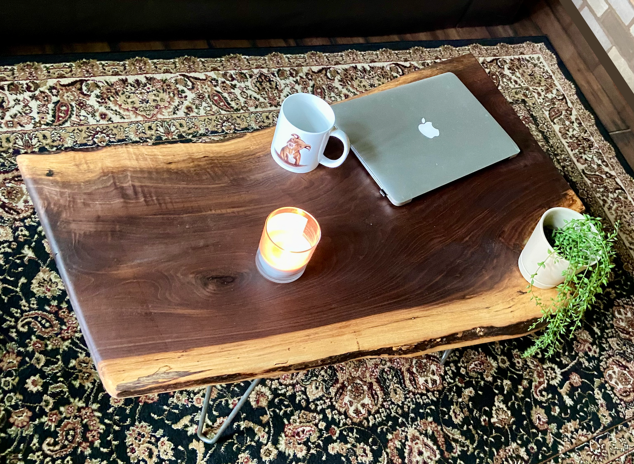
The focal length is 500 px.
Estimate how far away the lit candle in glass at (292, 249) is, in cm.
86.4
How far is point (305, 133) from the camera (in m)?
0.98
